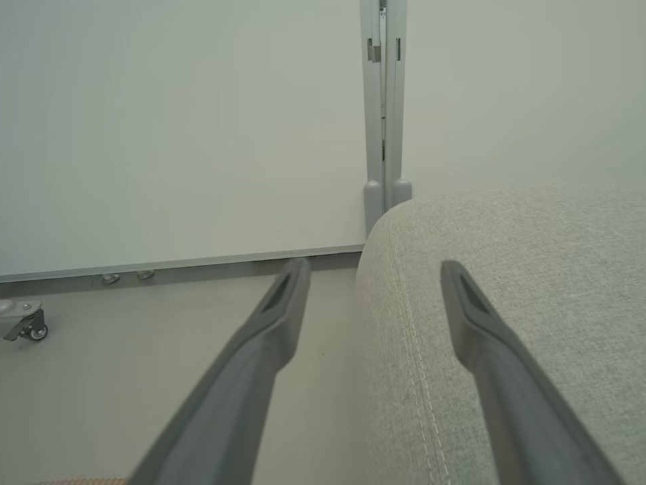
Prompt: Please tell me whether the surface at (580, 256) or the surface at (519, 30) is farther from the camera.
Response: the surface at (519, 30)

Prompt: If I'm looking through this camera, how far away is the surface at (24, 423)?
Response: 23.0 inches

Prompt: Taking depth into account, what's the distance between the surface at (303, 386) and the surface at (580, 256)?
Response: 18.8 inches

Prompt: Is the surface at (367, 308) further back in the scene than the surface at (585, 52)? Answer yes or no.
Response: no

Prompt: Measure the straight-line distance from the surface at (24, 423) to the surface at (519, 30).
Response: 43.2 inches

